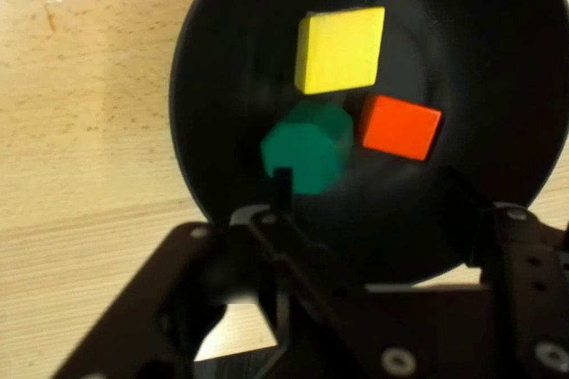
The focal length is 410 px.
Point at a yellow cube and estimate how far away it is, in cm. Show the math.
Location: (341, 51)
Edges: (335, 11), (344, 90)
Span in pixels = sqrt((344 - 335)^2 + (90 - 11)^2) = 80 px
Physical span: about 3.4 cm
Depth = focal length * physical span / span in pixels = 410 * 3.4 / 80 = 17.4 cm
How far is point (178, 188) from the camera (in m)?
0.241
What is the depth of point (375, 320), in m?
0.074
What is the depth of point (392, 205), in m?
0.241
